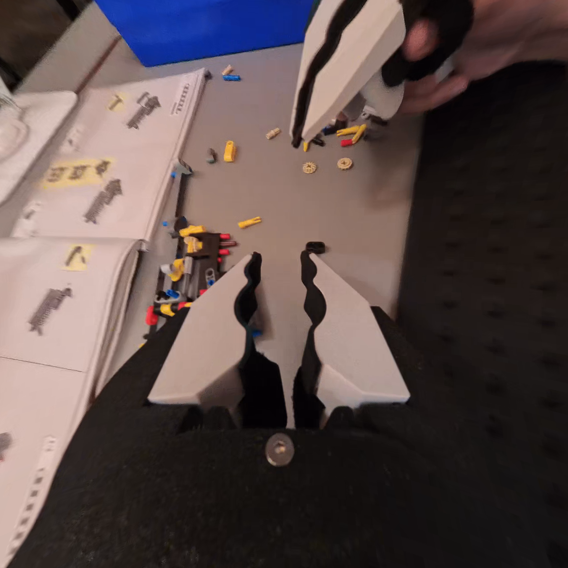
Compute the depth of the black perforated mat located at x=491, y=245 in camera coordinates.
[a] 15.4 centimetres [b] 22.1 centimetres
a
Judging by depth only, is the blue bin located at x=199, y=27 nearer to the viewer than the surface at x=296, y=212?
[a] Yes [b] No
b
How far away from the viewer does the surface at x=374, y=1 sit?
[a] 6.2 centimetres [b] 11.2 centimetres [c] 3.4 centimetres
b
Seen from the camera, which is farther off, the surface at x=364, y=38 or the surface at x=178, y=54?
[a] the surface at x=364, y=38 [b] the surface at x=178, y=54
b
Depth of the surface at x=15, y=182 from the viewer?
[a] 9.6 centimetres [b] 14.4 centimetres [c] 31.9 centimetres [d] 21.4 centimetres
c
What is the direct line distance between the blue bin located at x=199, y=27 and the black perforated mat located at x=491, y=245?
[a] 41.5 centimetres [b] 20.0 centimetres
a
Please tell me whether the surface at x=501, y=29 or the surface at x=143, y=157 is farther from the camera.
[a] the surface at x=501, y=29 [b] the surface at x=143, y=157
b
